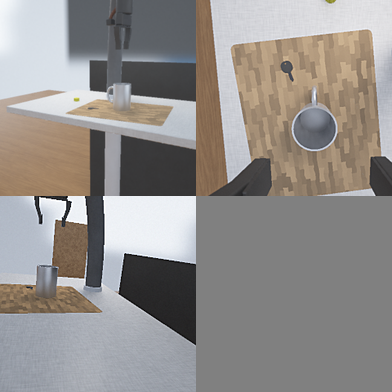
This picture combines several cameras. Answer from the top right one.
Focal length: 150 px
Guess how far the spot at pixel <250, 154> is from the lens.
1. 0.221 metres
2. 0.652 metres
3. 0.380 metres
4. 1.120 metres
3
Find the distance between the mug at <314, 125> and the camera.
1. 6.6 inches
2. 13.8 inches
2
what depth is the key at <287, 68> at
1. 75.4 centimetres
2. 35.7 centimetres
2
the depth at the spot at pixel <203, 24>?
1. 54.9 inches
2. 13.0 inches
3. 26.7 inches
1
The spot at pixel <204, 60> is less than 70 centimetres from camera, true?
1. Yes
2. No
2
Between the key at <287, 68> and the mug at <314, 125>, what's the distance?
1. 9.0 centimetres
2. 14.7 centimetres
2
